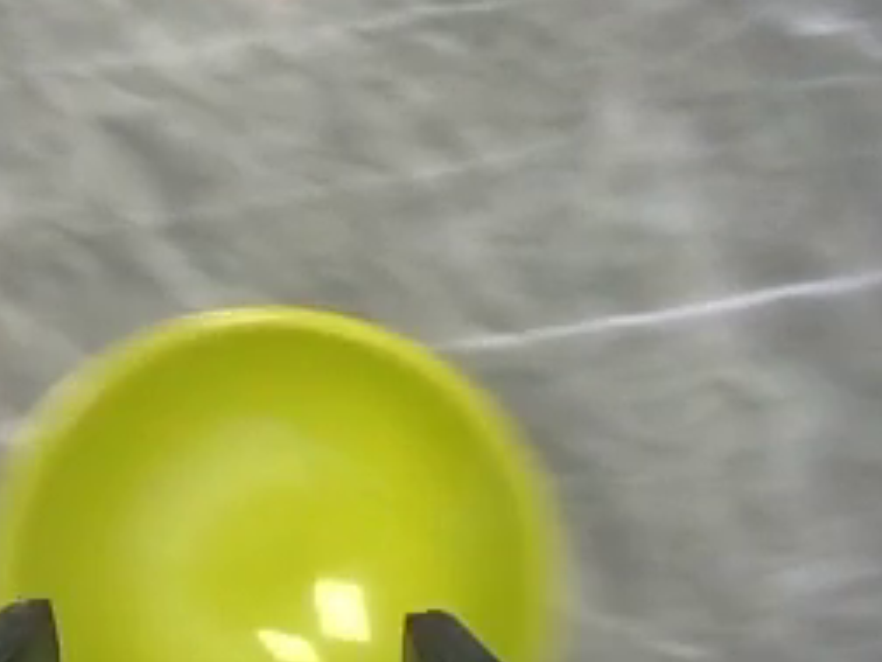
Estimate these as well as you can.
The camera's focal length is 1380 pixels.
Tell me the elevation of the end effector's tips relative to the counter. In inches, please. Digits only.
6.8
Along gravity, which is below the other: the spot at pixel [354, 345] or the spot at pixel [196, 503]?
spot at pixel [196, 503]
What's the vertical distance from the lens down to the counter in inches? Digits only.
12.5
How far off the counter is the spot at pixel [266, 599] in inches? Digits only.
0.7
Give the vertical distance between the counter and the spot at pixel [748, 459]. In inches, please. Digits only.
0.0
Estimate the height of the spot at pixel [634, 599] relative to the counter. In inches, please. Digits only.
0.0
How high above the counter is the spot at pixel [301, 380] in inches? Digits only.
1.5
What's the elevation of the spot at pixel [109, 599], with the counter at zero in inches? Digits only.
1.0
